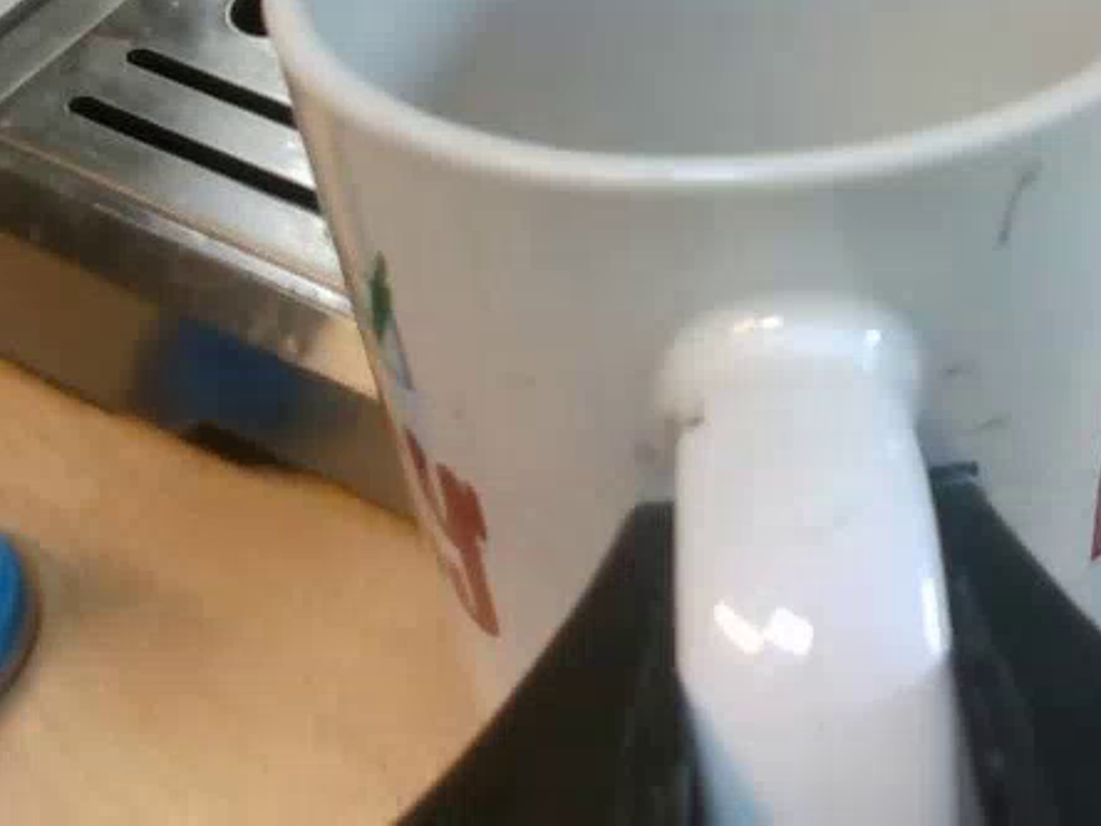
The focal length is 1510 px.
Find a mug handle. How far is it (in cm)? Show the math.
Location: (812, 589)
Edge pixels: (674, 575), (939, 554)
Size in pixels = sqrt((939 - 674)^2 + (575 - 554)^2) = 266 px
Physical size: about 1.6 cm
Depth = focal length * physical size / size in pixels = 1510 * 1.6 / 266 = 9.1 cm
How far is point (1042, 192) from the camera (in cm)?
11.0
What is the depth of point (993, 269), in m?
0.11
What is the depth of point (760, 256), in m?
0.10
